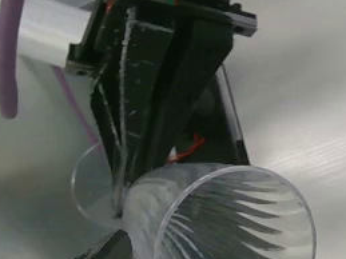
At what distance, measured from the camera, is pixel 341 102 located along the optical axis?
1.878 ft

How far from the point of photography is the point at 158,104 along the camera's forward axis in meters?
0.286

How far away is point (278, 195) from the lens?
178mm

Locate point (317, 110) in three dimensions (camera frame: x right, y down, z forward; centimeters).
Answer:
(16.4, -2.2, 58.2)

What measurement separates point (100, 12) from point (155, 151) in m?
0.077

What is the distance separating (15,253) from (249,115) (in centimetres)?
34.1

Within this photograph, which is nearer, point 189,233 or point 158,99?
point 189,233

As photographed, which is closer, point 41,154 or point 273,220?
point 273,220

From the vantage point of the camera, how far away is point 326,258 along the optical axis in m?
0.510

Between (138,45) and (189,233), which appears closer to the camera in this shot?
(189,233)

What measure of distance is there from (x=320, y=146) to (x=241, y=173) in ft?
1.343

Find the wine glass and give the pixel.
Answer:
[218,247]

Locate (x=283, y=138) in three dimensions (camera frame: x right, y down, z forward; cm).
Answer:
(12.6, 1.0, 58.7)

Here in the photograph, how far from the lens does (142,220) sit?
0.657 feet

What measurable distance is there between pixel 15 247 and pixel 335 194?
409 mm

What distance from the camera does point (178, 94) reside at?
28.3cm

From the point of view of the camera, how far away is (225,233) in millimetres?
197

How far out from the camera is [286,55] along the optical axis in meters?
0.631
